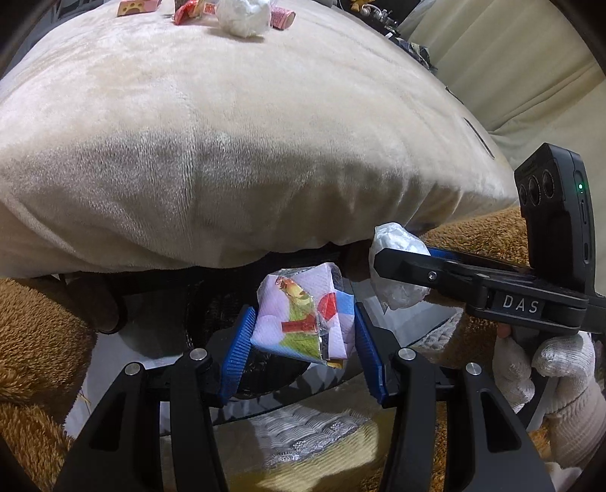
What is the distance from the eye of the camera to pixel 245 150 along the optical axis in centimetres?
12.0

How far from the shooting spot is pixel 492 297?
0.08 metres

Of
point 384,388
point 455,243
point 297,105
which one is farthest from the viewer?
point 455,243

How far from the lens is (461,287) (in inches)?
3.72

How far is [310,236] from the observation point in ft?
0.78

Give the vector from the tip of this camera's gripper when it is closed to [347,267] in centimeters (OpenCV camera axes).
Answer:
(10.7, 0.1, 43.8)

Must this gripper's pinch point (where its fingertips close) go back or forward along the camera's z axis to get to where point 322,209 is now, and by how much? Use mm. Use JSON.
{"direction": "forward", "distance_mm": 64}

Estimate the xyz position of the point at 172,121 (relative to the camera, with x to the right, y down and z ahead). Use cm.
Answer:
(-6.9, -6.9, 9.4)

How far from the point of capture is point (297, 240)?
233 mm

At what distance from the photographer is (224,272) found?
1.519 feet

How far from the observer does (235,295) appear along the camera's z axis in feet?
1.57

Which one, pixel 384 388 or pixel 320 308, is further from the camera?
pixel 320 308

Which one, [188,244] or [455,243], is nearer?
[188,244]

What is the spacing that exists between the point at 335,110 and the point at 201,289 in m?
0.34

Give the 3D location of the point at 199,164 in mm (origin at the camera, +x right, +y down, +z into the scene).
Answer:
(-58, -48, 113)

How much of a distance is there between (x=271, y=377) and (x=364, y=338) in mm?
399

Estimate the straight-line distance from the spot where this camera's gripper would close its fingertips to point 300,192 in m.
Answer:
0.09

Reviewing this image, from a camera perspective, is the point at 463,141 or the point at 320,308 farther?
the point at 463,141

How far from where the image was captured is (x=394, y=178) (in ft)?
0.65

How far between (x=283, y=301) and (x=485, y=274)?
101 millimetres

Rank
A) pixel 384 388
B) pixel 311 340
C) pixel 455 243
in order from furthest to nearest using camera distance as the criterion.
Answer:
1. pixel 455 243
2. pixel 311 340
3. pixel 384 388

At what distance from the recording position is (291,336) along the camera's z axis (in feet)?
0.33

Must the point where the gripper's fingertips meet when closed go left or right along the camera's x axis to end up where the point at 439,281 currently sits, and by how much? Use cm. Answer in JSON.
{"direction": "right", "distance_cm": 7.4}

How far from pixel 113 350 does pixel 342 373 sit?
0.56 m

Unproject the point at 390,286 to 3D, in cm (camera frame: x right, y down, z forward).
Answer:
(5.6, 2.2, 14.6)

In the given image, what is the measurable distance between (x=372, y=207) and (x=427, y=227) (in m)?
0.21

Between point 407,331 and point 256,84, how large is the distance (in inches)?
30.38
